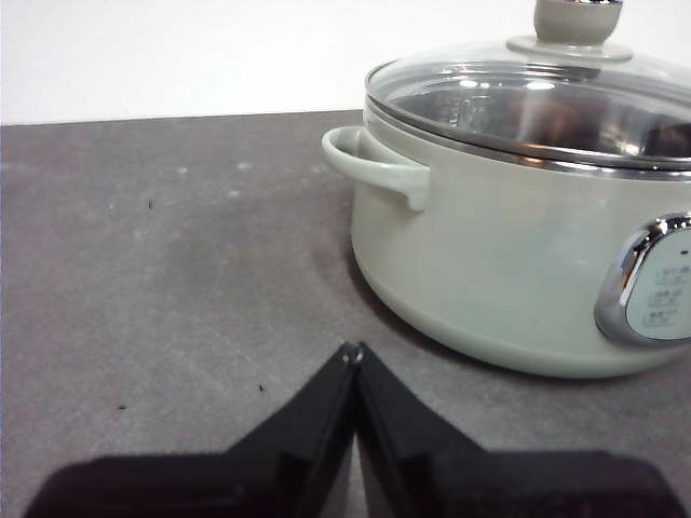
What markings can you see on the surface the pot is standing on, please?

Small dark specks and faint pale marks

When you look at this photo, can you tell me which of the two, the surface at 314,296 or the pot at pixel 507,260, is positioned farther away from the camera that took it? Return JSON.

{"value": "surface at 314,296"}

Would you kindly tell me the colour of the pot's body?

Pale greenish white

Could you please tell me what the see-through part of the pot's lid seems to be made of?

It seems to be made of clear glass.

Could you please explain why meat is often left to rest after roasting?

Resting helps the meat keep more of its juices when it is cut.

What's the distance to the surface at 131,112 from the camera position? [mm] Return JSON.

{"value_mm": 675}

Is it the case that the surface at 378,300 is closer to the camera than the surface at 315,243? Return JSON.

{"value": true}

